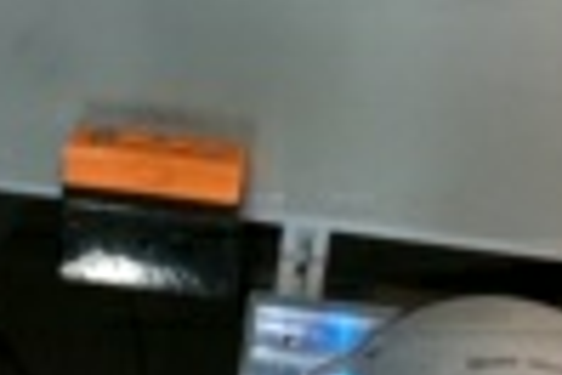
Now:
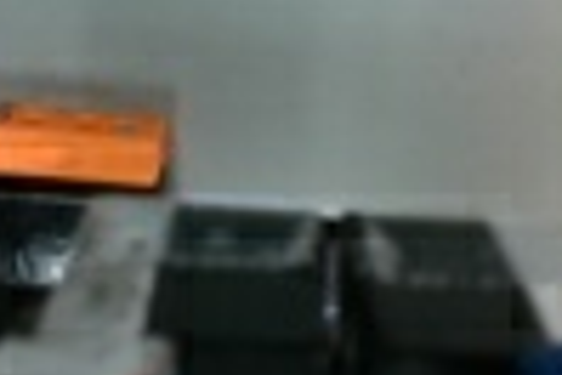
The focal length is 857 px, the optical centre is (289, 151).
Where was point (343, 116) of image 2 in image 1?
[398, 149]
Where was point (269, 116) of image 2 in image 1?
[334, 147]
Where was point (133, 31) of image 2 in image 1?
[223, 71]
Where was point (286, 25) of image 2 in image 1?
[354, 70]
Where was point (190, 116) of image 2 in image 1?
[266, 144]
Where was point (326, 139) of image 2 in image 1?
[382, 168]
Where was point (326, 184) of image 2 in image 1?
[380, 207]
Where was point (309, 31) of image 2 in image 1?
[373, 76]
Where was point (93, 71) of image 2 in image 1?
[186, 103]
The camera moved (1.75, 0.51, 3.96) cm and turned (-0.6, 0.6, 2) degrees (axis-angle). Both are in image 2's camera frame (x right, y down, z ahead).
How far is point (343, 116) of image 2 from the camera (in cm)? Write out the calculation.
Same point in image 1: (398, 149)
Lens distortion: small
With the camera's turn undone = (398, 149) rotated by (0.6, -0.6, -2) degrees = (389, 136)
Shift in x = 389 - 343 = 46 px
Pixels from centre = 389 - 289 = 100 px
Depth = (focal length · move right - pixels from centre · move ahead) / shift = (857 · 1.75 - 100 · 3.96) / 46 = (1499.75 - 396) / 46 = 1103.75 / 46 = 24.0 cm
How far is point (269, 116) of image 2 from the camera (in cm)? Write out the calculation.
Same point in image 1: (334, 147)
Lens distortion: small
With the camera's turn undone = (334, 147) rotated by (0.6, -0.6, -2) degrees = (325, 137)
Shift in x = 325 - 269 = 56 px
Pixels from centre = 325 - 289 = 36 px
Depth = (focal length · move right - pixels from centre · move ahead) / shift = (857 · 1.75 - 36 · 3.96) / 56 = (1499.75 - 142.56) / 56 = 1357.19 / 56 = 24.2 cm
